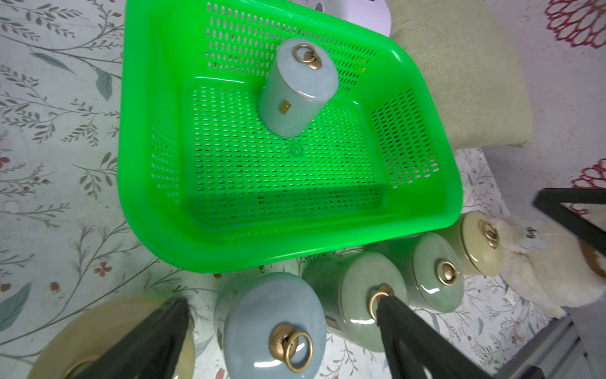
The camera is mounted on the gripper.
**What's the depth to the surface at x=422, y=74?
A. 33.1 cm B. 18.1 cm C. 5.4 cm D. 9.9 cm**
A

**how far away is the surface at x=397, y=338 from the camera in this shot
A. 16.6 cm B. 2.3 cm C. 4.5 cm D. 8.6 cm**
D

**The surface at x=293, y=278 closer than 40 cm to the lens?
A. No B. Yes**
B

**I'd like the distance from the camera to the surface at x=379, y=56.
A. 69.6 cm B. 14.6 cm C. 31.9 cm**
C

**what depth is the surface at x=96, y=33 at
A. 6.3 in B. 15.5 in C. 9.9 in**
C

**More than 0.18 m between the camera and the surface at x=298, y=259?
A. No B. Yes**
B

